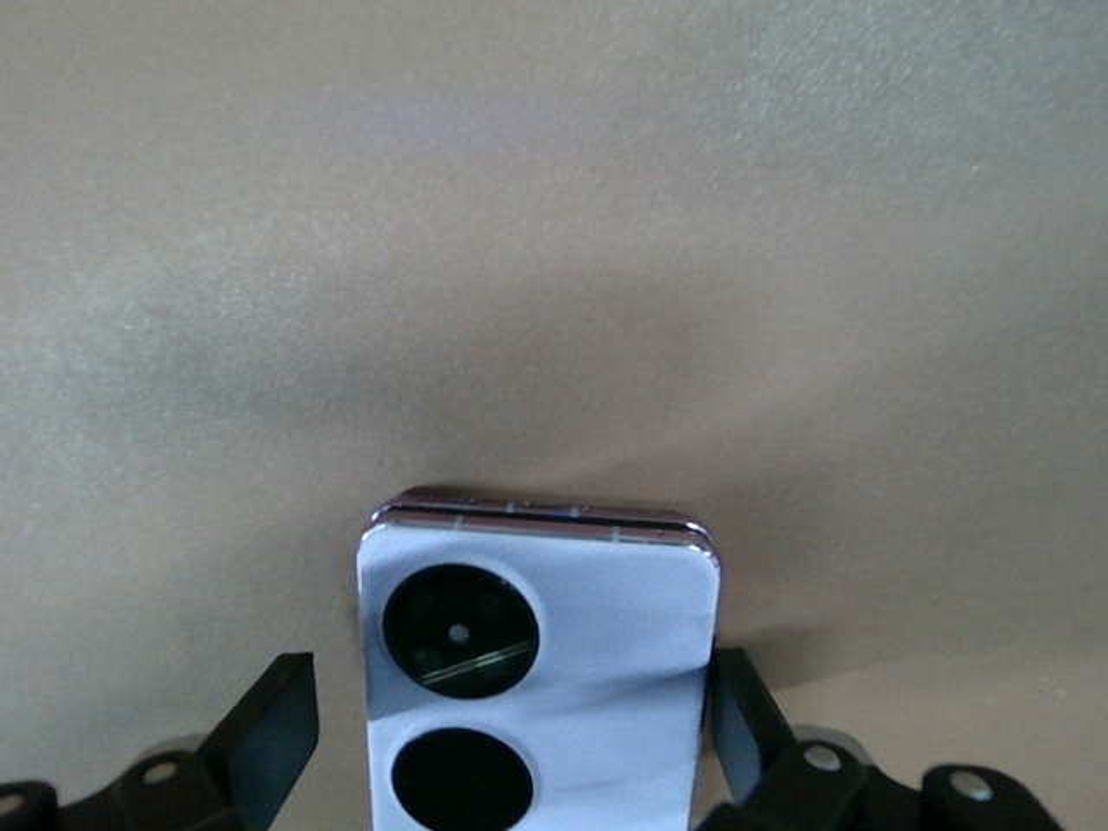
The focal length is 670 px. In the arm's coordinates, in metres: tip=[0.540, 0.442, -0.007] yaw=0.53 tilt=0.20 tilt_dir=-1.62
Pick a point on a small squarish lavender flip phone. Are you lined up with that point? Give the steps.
Small squarish lavender flip phone: pixel (541, 677)
Going straight down, the gripper lands at: (514, 662)
Gap right in the image ≈ 0.009 m
Gap up in the image ≈ 0.012 m (measured parallel to the ground, though from here the point appears below the landing spot)
Image right, in the arm's axes = (cos(yaw), sin(yaw)) = (cos(0.53), sin(0.53)) = (0.863, 0.506)
Image up, in the arm's axes = (-sin(yaw), cos(yaw)) = (-0.506, 0.863)
Move = gap right × image right + gap up × image up = 0.009 × (0.863, 0.506) + 0.012 × (-0.506, 0.863) = (0.002, 0.015) m
New position = tip + move = (0.540, 0.442) + (0.002, 0.015) = (0.542, 0.457) m
Length of the move = √(0.002² + 0.015²) = 0.015 m
Lined up (within 0.02 m)? 0.015 < 0.02, so yes
